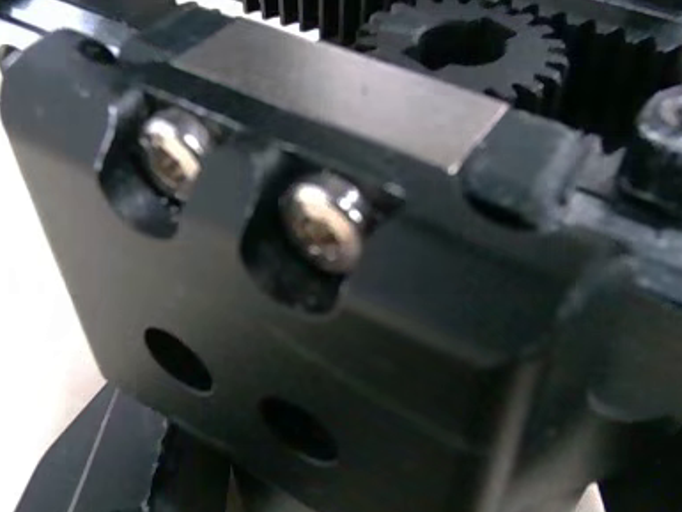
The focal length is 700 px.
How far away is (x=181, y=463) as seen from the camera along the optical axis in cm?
6.4

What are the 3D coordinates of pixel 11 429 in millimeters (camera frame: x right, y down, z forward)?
(-46, 24, 96)

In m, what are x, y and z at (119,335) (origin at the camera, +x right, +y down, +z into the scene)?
(-0.019, 0.007, 0.060)

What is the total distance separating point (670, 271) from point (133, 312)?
0.040 m

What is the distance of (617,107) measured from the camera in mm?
61

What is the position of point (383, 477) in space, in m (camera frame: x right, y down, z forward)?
(0.003, 0.016, 0.050)

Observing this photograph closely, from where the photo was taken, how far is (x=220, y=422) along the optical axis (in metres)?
0.060

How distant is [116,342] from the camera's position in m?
0.061

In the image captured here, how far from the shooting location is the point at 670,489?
2.68 inches

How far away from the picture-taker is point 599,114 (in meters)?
0.062

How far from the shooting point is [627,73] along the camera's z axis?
0.060 metres

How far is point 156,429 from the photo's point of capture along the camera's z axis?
64 mm

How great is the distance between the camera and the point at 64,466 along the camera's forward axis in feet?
0.204
